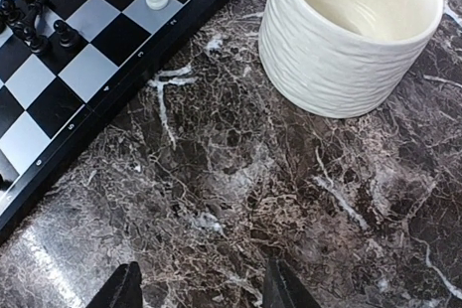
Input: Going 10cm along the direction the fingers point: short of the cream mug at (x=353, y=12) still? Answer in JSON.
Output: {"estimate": true}
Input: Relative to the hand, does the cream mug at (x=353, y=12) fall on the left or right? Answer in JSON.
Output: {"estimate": "right"}
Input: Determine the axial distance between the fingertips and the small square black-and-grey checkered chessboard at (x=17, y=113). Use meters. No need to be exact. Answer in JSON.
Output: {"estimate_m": 0.13}
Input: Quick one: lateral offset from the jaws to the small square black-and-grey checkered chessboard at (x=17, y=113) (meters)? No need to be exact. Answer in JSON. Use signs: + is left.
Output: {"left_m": 0.13}
